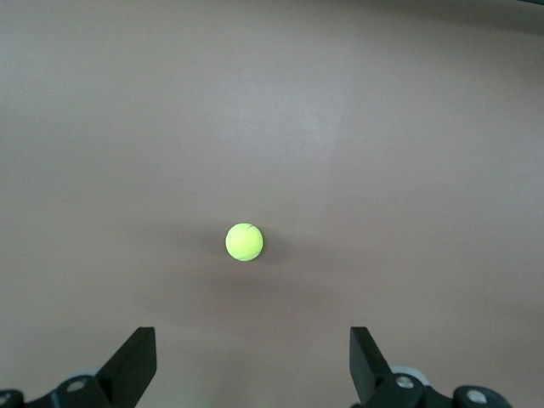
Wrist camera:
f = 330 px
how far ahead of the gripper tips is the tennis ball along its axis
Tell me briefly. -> Something like 0.397 meters.
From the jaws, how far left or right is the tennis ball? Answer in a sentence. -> That's 0.042 meters to the left.
